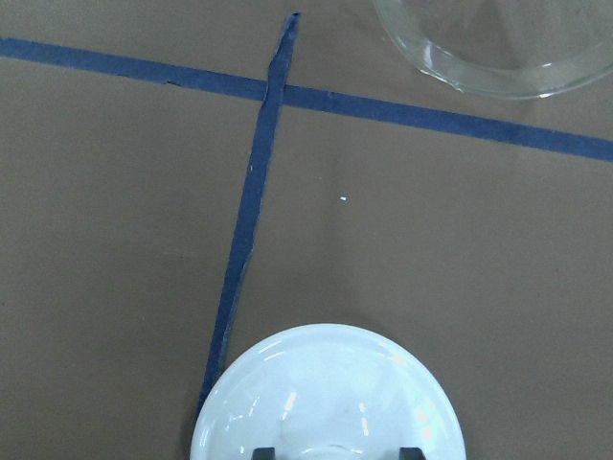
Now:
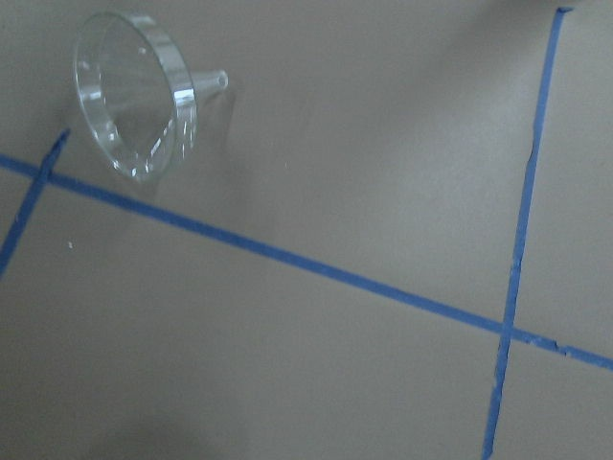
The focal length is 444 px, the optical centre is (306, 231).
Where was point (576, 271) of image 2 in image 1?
out of view
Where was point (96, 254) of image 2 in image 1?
[387, 211]
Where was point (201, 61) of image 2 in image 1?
out of view
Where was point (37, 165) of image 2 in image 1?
[262, 77]
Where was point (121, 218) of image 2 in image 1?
[413, 145]
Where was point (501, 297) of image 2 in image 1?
out of view
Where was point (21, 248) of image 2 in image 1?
[269, 217]
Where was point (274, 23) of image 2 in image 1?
out of view
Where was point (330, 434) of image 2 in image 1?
out of view
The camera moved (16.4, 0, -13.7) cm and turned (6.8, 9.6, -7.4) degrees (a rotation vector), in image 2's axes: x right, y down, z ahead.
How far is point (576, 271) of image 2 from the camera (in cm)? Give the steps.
Same point in image 1: out of view, so can't triangulate
Depth by eye ≈ 40.7 cm
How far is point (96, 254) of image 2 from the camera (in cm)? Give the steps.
Same point in image 1: (387, 211)
Lens distortion: small
Without the rotation = (387, 211) rotated by (-6.8, -9.6, 7.4) degrees = (310, 269)
Shift in x = 310 − 96 = 214 px
Pixels from centre = 310 − 306 = 4 px
Depth = (focal length × move right − pixels from centre × move ahead) ÷ shift = (444 × 16.4 − 4 × (-13.7)) ÷ 214 = (7281.6 − (-54.8)) ÷ 214 = 7336.4 ÷ 214 = 34.3 cm
